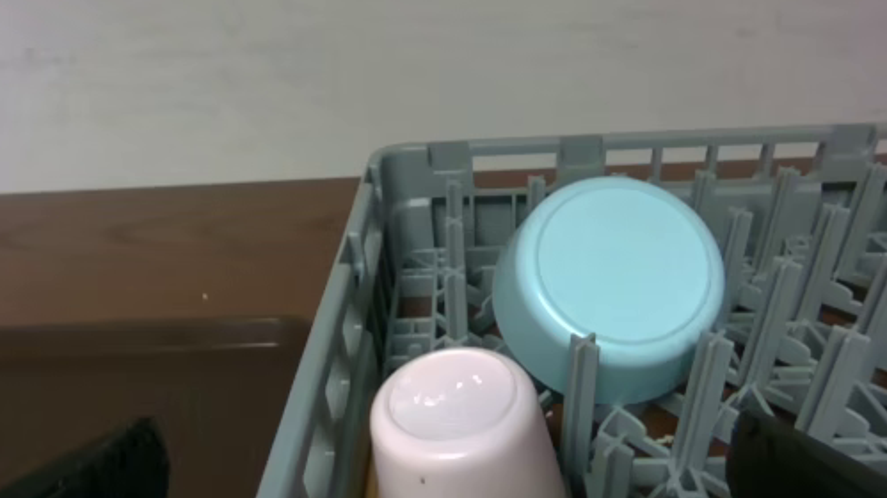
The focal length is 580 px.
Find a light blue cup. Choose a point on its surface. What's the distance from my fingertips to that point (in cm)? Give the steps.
Where the fingertips would meet: at (432, 463), depth ≈ 9.5 cm
Light blue cup: at (610, 265), depth ≈ 26.8 cm
Ahead = object depth − fingertip depth = 26.8 − 9.5 = 17.3 cm
Right of the fingertips ≈ 8.2 cm
Down from the fingertips ≈ -2.8 cm
Straight-line distance = √(ahead² + right² + down²) = √(17.3² + 8.2² + (-2.8)²) = 19.3 cm
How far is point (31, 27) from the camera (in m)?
0.558
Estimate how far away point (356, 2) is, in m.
0.534
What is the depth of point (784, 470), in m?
0.078
